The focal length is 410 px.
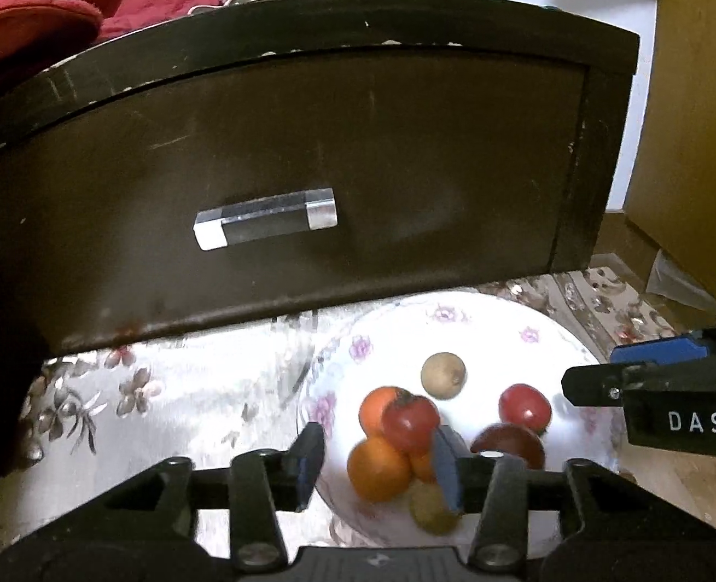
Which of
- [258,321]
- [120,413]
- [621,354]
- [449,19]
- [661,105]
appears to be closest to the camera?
[621,354]

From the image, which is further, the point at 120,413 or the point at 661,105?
the point at 661,105

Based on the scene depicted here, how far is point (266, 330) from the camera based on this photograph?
29.6 cm

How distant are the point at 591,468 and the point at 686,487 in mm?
179

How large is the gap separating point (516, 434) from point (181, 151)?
0.24 meters

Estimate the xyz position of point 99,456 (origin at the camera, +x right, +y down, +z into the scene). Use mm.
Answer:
(-179, 106, 220)

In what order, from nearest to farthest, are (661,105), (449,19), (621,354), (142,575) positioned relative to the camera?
(142,575) < (621,354) < (449,19) < (661,105)

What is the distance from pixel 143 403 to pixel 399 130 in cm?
25.2

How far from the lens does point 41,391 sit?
26.0 centimetres

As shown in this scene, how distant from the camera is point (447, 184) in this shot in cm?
26.5

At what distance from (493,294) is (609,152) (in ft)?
0.50

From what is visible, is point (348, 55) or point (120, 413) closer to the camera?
point (348, 55)

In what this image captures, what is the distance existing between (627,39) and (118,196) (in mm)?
361

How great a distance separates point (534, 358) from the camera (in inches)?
9.55

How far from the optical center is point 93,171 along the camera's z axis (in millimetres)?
211

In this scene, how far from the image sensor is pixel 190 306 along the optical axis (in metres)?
0.29

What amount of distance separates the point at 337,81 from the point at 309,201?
0.07 metres

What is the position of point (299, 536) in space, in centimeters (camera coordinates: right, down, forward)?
(-3.2, 12.7, 18.3)

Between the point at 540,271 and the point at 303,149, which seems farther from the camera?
the point at 540,271

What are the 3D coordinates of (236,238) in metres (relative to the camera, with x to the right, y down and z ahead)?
(-0.075, -0.034, 0.245)

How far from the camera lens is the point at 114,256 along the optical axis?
0.25 m

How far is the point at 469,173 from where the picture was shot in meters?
0.26

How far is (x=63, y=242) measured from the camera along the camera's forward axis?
0.23 m
